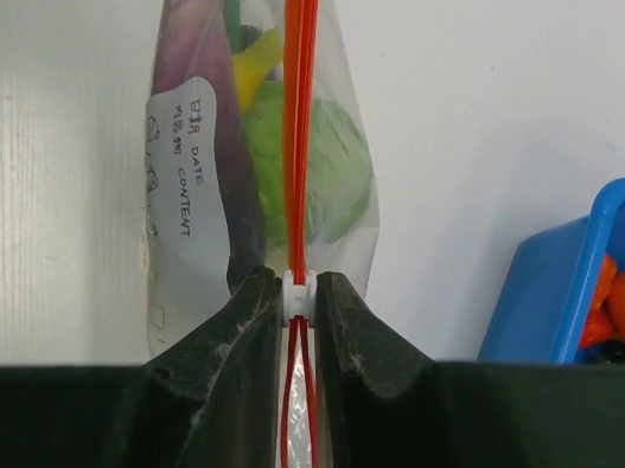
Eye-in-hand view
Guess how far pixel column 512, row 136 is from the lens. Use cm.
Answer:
roughly 51.5 centimeters
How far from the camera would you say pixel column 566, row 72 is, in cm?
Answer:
roughly 54.7 centimeters
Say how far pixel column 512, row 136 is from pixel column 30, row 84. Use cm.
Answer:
roughly 43.8 centimeters
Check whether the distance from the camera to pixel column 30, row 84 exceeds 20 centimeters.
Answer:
yep
